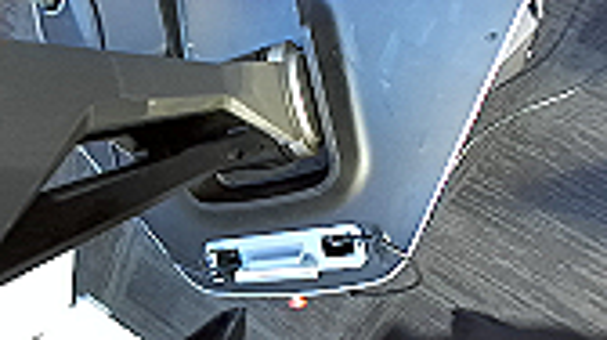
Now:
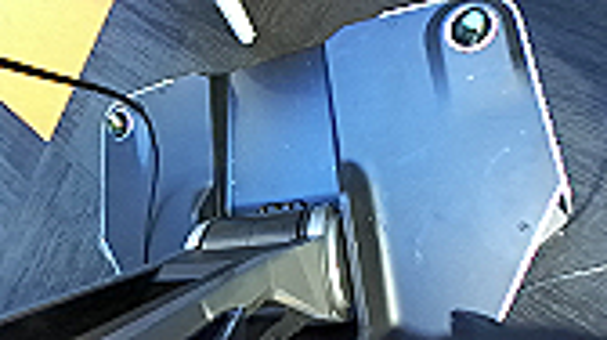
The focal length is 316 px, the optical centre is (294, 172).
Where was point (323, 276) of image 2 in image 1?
[286, 103]
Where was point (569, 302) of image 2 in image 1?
[533, 141]
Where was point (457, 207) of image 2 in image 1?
[424, 29]
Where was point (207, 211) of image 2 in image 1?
hidden
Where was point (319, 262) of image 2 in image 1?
[281, 87]
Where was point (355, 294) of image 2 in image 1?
[326, 135]
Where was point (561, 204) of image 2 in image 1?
[532, 6]
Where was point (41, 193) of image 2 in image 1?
out of view
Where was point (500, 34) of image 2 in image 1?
out of view
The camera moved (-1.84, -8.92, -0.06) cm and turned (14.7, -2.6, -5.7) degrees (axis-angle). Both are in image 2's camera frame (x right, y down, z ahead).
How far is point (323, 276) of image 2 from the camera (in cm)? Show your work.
In image 1: (286, 103)
Lens distortion: small
Corrected for the turn = (286, 103) rotated by (-14.7, 2.6, 5.7) degrees = (303, 185)
Shift in y = 185 - 276 = -91 px
Pixels from centre = 185 - 172 = 13 px
Depth = (focal length * move down - pixels from centre * move ahead) / shift = (316 * (-8.92) - 13 * (-0.06)) / (-91) = (-2818.72 - (-0.78)) / (-91) = -2817.94 / (-91) = 31.0 cm
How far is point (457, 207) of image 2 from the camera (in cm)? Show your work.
In image 1: (424, 29)
Lens distortion: small
Corrected for the turn = (424, 29) rotated by (-14.7, 2.6, 5.7) degrees = (440, 130)
Shift in y = 130 - 207 = -77 px
Pixels from centre = 130 - 172 = -42 px
Depth = (focal length * move down - pixels from centre * move ahead) / shift = (316 * (-8.92) - (-42) * (-0.06)) / (-77) = (-2818.72 - 2.52) / (-77) = -2821.24 / (-77) = 36.6 cm
